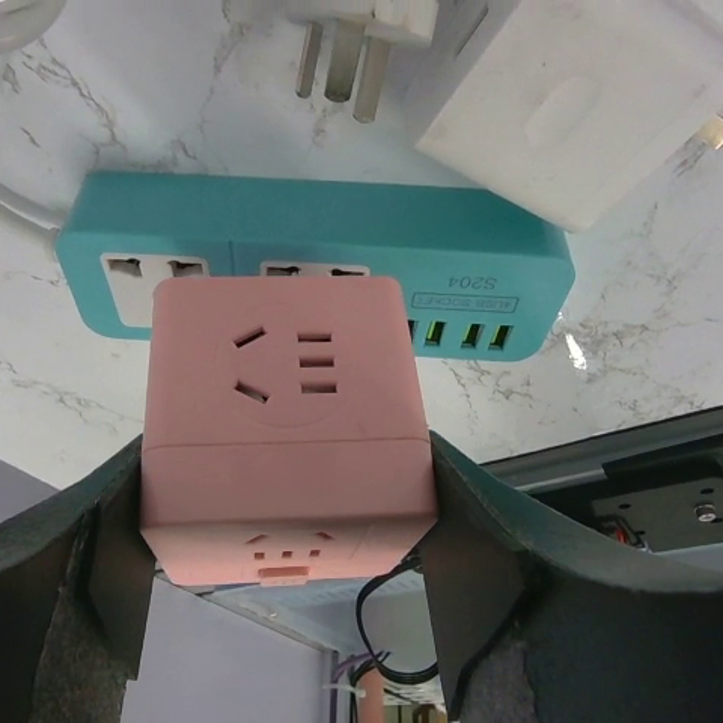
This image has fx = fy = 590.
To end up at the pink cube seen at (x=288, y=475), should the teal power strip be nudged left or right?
left

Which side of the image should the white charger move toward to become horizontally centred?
left

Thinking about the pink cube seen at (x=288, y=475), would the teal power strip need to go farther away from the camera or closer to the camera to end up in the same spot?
closer

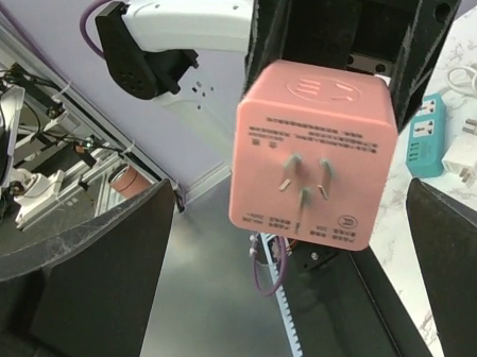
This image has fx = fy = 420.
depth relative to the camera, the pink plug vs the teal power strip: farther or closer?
closer

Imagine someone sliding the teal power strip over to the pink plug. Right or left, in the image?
left

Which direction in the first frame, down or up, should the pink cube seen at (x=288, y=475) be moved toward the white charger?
up

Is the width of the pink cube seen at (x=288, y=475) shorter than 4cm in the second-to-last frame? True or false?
false

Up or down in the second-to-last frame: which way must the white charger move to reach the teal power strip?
down

